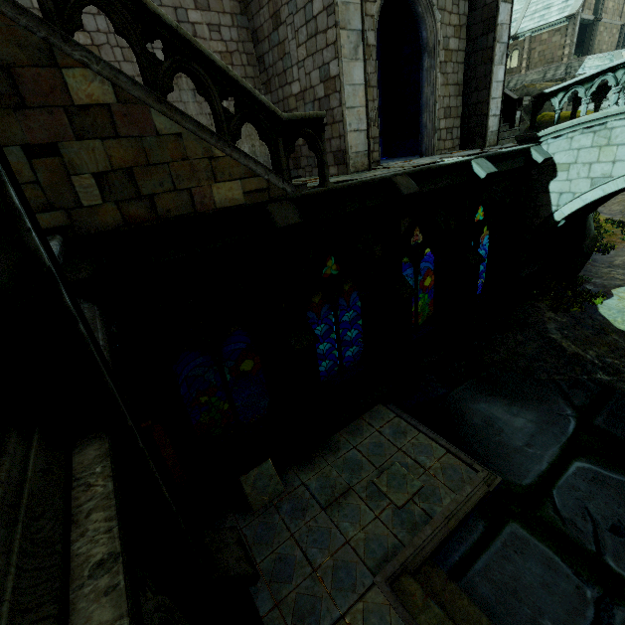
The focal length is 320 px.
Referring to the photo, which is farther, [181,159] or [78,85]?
[181,159]

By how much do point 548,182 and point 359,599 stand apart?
41.9ft

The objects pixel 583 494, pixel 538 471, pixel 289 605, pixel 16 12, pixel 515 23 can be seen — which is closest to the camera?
pixel 16 12

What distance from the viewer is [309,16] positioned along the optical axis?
25.7 feet

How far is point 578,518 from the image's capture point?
6.35 meters

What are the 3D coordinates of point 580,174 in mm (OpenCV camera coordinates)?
(8345, -4306, 9921)

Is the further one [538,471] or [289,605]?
[538,471]

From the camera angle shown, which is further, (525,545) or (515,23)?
(515,23)

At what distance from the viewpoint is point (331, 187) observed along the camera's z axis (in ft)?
20.8

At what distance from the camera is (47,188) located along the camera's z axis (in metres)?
3.99

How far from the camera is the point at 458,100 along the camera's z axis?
11722mm

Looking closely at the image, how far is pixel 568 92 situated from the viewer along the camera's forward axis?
31.7 feet

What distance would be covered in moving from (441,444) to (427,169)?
266 inches

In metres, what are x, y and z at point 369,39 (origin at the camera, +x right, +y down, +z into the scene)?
(1.60, -7.73, 8.96)

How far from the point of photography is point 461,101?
11.8 meters

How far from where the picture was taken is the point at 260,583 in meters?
5.80

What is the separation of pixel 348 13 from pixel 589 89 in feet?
24.6

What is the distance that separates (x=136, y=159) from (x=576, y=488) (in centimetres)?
1036

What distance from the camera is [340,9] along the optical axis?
7205mm

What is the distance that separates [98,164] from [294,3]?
7451 mm

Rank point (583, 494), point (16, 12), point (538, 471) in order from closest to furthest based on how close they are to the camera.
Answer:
point (16, 12) < point (583, 494) < point (538, 471)

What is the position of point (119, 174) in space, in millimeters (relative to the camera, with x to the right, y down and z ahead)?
(-2667, -1911, 4370)

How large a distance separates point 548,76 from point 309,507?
50.0m
